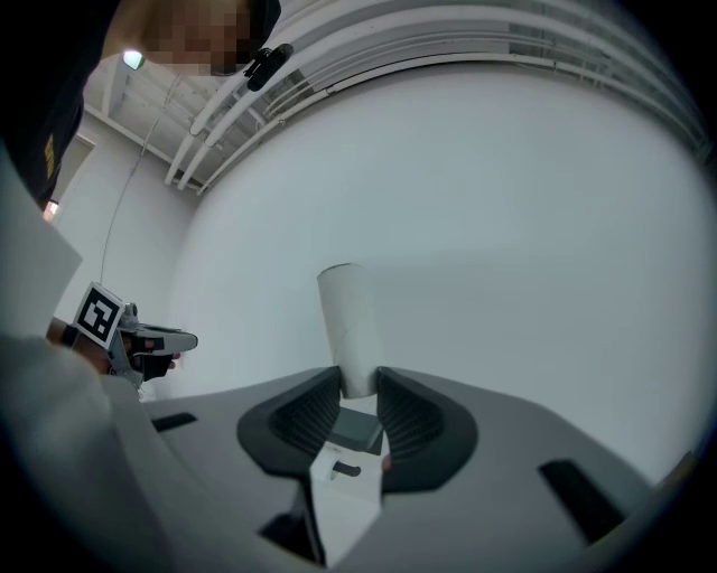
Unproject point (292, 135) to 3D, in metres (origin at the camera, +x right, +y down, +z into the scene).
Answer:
(-0.361, -0.801, 0.714)

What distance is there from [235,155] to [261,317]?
4.600ft

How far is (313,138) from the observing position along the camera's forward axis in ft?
1.983

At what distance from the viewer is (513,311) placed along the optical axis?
0.212 m

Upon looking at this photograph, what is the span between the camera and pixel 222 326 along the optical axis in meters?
0.519

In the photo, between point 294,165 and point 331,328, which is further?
point 294,165

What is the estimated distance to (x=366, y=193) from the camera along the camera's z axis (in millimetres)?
390

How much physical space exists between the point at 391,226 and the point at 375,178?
0.161 metres

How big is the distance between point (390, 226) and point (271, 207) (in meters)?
0.478

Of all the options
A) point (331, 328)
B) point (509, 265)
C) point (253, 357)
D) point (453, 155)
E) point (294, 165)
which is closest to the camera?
point (331, 328)

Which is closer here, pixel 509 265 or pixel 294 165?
pixel 509 265

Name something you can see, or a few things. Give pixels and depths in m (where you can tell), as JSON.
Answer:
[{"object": "white wall", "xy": [539, 223]}, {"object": "bare cardboard tube", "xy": [350, 325], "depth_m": 0.109}]

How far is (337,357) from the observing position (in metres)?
0.109

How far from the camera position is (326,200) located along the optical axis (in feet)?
1.446

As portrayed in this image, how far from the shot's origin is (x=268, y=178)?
660 millimetres

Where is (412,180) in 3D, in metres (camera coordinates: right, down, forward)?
(0.124, -0.235, 0.345)

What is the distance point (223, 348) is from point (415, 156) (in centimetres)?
85.4

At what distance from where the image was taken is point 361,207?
0.384 meters
